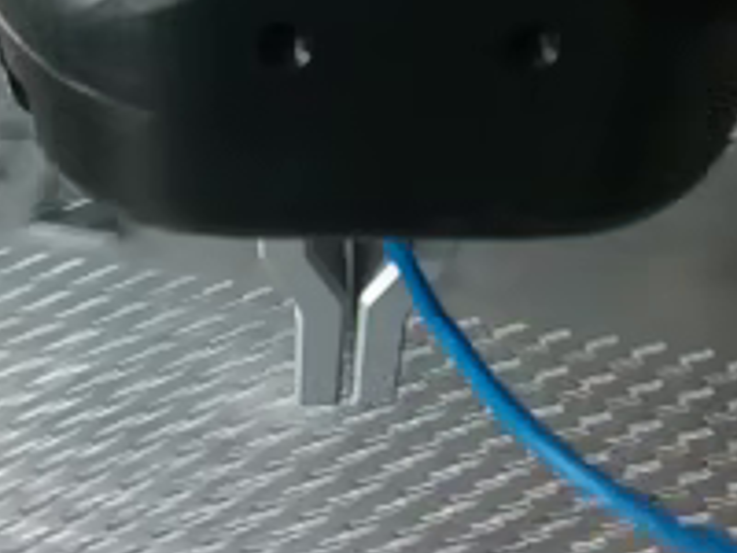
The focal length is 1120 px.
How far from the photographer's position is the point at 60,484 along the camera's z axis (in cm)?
48.4

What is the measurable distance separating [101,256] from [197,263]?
50mm

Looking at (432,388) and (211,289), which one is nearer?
(432,388)

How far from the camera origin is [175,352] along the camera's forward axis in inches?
20.57

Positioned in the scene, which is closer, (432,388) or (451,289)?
(432,388)

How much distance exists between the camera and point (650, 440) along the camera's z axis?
48.7 cm

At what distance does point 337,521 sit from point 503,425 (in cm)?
8.4

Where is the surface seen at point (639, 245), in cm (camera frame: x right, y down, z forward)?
(12.8, -1.5, 54.8)

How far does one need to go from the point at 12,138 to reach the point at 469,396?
294mm

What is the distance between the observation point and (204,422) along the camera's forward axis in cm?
50.0

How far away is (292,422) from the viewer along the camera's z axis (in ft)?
1.634

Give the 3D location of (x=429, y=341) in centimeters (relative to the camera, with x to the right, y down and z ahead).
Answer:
(2.8, 3.0, 52.0)

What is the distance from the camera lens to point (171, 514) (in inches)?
18.67

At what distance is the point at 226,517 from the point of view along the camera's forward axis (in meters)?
0.472

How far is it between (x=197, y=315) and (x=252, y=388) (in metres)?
0.051

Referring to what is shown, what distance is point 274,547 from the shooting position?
0.464 meters

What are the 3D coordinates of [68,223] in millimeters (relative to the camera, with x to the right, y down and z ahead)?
(-155, -28, 570)

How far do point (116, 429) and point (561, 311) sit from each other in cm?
21.2

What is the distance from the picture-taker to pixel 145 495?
47.9 cm

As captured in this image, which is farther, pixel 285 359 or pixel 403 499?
pixel 285 359

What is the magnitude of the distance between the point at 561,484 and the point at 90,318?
0.234 meters
